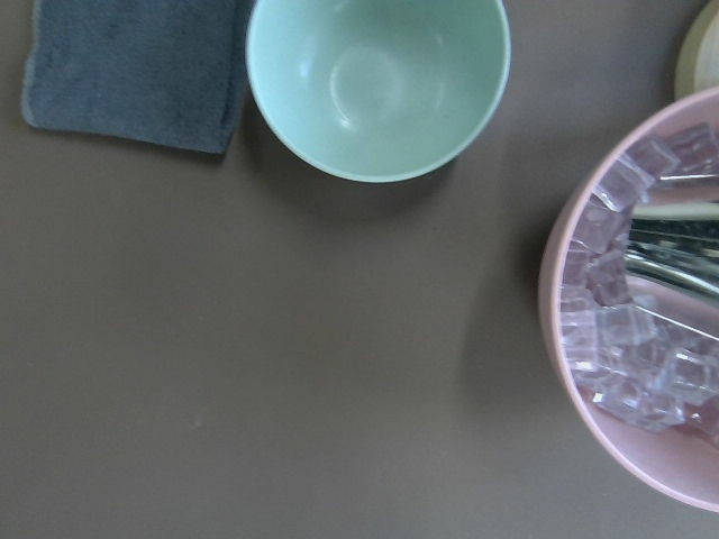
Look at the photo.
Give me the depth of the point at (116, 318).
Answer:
0.329 m
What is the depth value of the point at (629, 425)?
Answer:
0.283 m
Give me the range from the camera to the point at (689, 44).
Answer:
0.322 m
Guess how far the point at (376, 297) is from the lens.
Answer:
0.329 m
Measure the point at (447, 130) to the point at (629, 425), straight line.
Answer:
0.192 m
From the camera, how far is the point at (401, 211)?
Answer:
0.327 m
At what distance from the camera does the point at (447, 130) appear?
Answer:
0.301 m
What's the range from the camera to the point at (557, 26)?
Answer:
0.325 m
